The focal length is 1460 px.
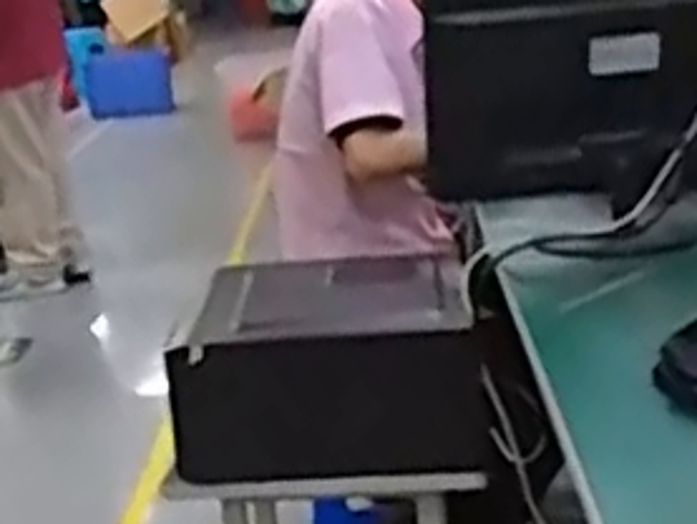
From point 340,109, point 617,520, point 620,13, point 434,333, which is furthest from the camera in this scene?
point 340,109

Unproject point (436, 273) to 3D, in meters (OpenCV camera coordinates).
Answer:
(0.123, 0.016, 2.034)

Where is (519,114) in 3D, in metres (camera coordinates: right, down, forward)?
(0.202, -0.173, 1.734)

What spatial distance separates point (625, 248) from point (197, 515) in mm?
662

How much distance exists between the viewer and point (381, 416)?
1.90 meters

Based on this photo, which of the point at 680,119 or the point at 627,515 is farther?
the point at 680,119

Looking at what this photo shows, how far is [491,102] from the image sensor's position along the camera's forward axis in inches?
67.48

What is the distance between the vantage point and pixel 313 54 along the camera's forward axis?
2.33 meters

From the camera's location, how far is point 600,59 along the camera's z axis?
168.6cm

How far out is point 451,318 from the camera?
1.86 meters

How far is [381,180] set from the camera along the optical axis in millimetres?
2437

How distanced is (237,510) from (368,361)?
26.5 centimetres

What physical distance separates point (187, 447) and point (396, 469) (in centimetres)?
27.6

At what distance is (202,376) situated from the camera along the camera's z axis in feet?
5.99

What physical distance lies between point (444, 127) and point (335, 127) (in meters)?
0.65

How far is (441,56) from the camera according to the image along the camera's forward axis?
5.404ft

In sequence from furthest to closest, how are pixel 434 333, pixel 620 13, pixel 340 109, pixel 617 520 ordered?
pixel 340 109
pixel 434 333
pixel 620 13
pixel 617 520

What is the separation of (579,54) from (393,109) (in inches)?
27.60

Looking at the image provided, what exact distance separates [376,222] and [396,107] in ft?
0.80

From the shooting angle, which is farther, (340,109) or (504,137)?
(340,109)

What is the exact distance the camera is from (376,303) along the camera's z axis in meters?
1.99

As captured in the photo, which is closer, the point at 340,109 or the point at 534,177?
the point at 534,177

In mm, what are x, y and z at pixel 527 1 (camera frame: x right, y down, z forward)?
(195, -283, 1616)
